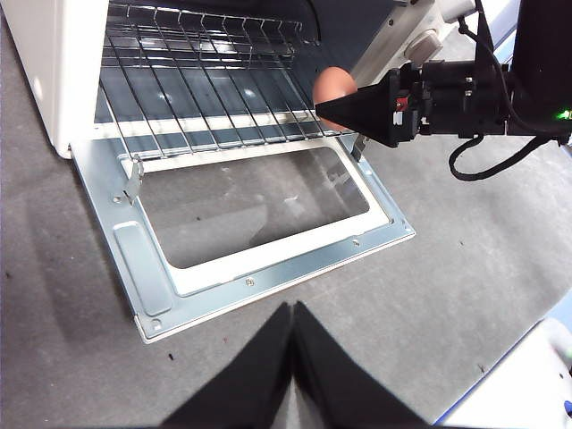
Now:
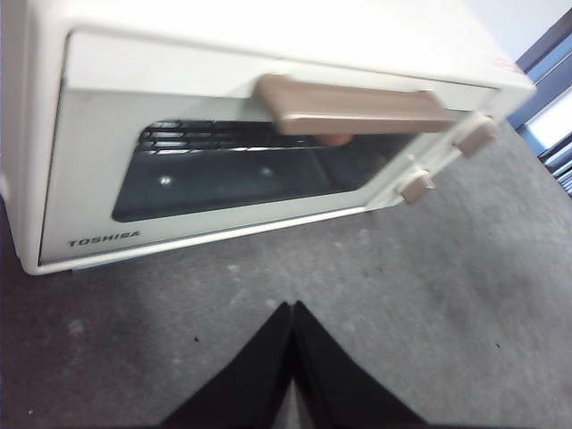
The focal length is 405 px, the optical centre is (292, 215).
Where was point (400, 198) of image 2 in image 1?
hidden
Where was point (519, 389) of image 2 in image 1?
[479, 275]
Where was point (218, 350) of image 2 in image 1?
[216, 228]
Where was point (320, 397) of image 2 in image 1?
on the gripper
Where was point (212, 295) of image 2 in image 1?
[208, 188]
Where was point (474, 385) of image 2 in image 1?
[436, 268]
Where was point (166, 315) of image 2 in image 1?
[172, 200]
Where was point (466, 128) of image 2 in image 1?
[416, 38]
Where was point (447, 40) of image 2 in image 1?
out of view
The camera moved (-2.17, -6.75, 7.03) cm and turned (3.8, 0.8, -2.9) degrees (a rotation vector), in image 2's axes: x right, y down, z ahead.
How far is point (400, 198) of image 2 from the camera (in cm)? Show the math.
Match in image 1: hidden, so can't triangulate
Estimated depth ~ 45.0 cm
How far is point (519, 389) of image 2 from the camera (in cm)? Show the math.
Match in image 1: (479, 275)
Lens distortion: small
With the camera's turn undone = (479, 275) rotated by (-3.8, -0.8, 2.9) degrees = (471, 312)
Shift in y = 312 - 389 = -77 px
Pixels from centre = 312 - 215 = 97 px
Depth = (focal length * move down - pixels from centre * move ahead) / shift = (405 * (-6.75) - 97 * 7.03) / (-77) = (-2733.75 - 681.91) / (-77) = -3415.66 / (-77) = 44.4 cm
